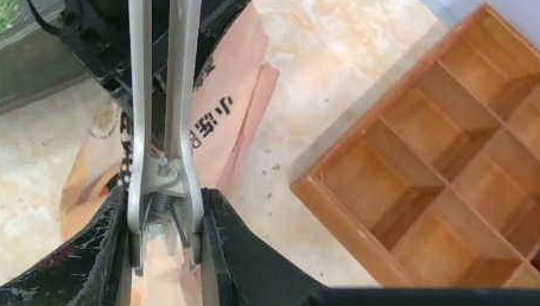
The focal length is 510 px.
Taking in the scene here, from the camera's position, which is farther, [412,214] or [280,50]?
[280,50]

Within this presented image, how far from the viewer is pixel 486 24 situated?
530mm

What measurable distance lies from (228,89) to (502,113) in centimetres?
31.2

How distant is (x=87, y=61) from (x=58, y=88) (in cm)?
17.5

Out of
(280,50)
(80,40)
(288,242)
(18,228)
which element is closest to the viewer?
(80,40)

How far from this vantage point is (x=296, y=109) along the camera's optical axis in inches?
19.43

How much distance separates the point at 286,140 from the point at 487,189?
19.7 centimetres

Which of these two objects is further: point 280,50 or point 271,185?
point 280,50

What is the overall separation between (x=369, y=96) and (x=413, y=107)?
0.142ft

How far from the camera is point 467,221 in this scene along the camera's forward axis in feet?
1.555

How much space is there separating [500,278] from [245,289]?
43.6 centimetres

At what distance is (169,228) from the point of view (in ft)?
0.476

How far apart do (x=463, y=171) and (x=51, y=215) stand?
35.1 cm

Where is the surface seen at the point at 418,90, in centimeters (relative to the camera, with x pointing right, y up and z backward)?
(14.1, 6.1, -52.6)

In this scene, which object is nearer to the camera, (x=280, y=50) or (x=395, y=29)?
(x=280, y=50)

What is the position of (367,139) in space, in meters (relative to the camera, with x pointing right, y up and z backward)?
(0.086, 0.013, -0.489)

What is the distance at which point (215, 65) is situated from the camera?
31.2cm

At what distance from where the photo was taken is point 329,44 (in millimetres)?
521

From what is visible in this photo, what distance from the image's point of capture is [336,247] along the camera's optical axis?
47.0cm

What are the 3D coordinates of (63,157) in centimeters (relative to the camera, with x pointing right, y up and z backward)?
(-17.8, -0.4, -42.1)

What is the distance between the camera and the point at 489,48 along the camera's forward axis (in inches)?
21.51

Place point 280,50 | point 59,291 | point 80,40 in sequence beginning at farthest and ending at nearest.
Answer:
point 280,50 → point 80,40 → point 59,291

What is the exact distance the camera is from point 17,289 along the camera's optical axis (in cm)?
7.4
